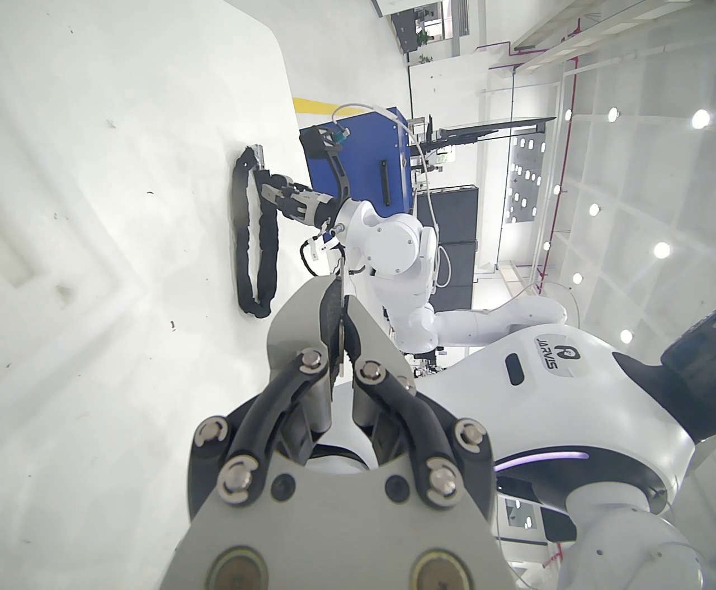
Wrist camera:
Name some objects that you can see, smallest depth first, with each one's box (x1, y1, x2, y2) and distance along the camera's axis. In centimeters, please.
1. blue metal cabinet: [307, 112, 412, 217]; 81.5 cm
2. dark gray cabinet: [417, 186, 478, 312]; 357.5 cm
3. dark gray cabinet: [390, 9, 418, 54]; 483.9 cm

